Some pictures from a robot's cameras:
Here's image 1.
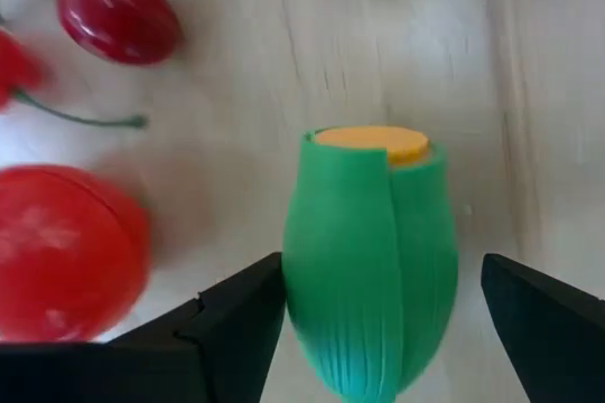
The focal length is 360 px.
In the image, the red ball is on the left.
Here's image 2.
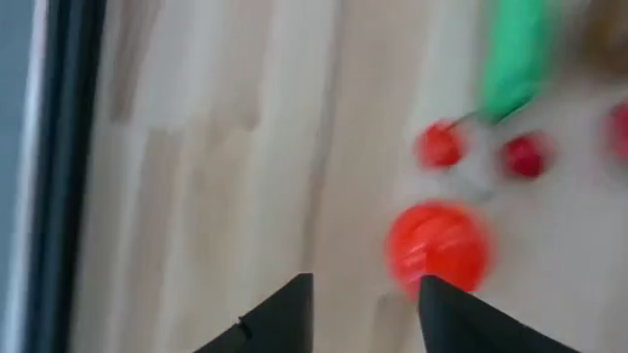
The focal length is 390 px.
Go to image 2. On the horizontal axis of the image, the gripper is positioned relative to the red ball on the left.
